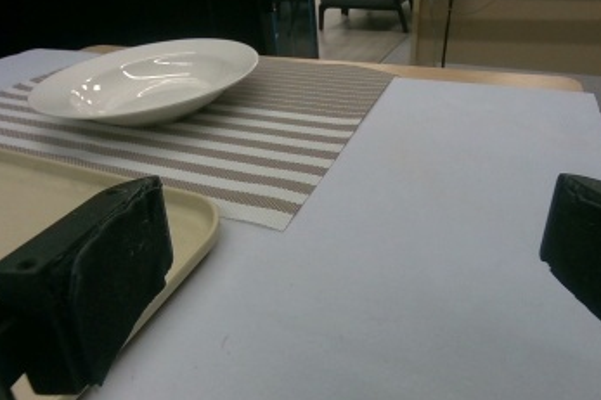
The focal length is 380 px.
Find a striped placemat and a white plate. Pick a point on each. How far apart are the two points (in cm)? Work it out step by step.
Striped placemat: pixel (248, 153), depth ≈ 30.0 cm
White plate: pixel (144, 85), depth ≈ 41.6 cm
Gap across the image ≈ 16.6 cm
Depth gap = 41.6 - 30.0 = 11.6 cm
Total distance = sqrt(gap across the image^2 + depth gap^2) = sqrt(16.6^2 + 11.6^2) = 20.3 cm
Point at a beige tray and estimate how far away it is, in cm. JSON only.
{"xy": [21, 189], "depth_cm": 27.2}
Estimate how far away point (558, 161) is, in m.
0.262
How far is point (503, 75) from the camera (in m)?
0.443
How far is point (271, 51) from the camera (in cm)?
164.0
